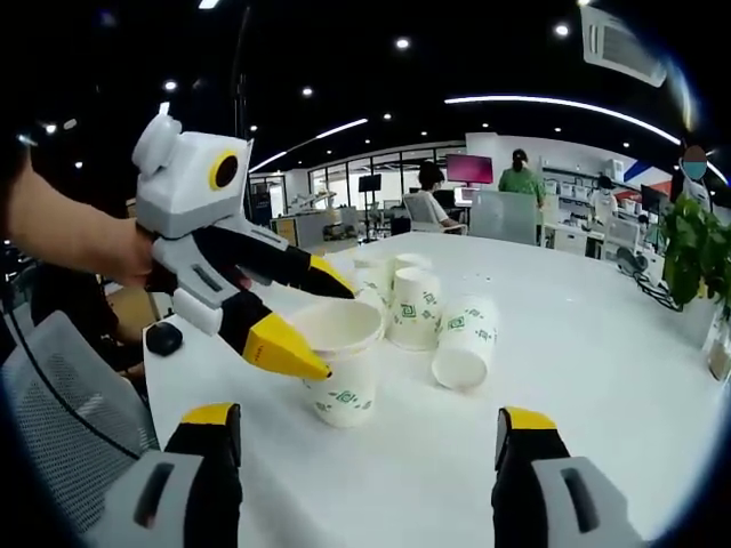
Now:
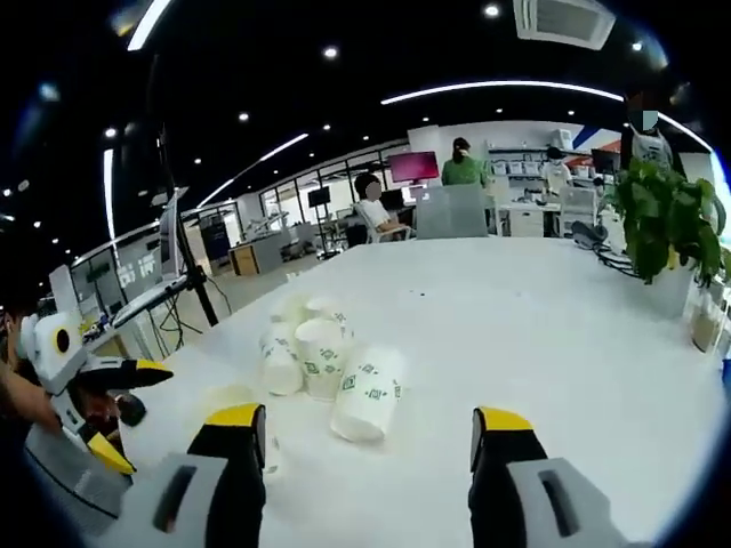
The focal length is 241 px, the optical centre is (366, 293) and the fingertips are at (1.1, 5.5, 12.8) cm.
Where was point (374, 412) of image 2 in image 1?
[482, 350]
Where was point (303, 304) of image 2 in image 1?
[393, 256]
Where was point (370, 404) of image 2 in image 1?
[479, 342]
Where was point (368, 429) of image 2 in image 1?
[474, 367]
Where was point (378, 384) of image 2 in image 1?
[485, 327]
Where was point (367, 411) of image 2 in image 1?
[477, 348]
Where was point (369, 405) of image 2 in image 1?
[478, 343]
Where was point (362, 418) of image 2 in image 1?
[474, 352]
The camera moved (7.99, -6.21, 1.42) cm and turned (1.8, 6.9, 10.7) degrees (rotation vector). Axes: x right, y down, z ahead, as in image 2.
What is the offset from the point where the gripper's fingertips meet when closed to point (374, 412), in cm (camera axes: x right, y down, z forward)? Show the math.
Same point in image 1: (482, 350)
Lens distortion: too large to triangulate
Estimated depth ≈ 18.5 cm
Right of the camera ≈ 0.6 cm
Down from the camera ≈ 10.0 cm
Offset = (right, down, depth) − fingertips = (0.6, 10.0, 18.5) − (1.1, 5.5, 12.8) = (-0.5, 4.5, 5.7) cm
Between the fingers? no
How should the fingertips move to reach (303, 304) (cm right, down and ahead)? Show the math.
Same point in image 1: (393, 256)
Lens distortion: small
Corrected for the turn = (393, 256) rotated by (-1.8, -6.9, -10.7) degrees = (357, 262)
Shift in x = 357 − 303 = 54 px
Pixels from centre = 357 − 366 = -9 px
Depth = (focal length × move right − pixels from centre × move ahead) / shift = (241 × 7.99 − (-9) × 1.42) / 54 = (1925.59 − (-12.78)) / 54 = 1938.37 / 54 = 35.9 cm
Right of the camera ≈ -9.7 cm
Down from the camera ≈ 1.6 cm
Offset = (right, down, depth) − fingertips = (-9.7, 1.6, 35.9) − (1.1, 5.5, 12.8) = (-10.8, -3.9, 23.1) cm
Between the fingers? no
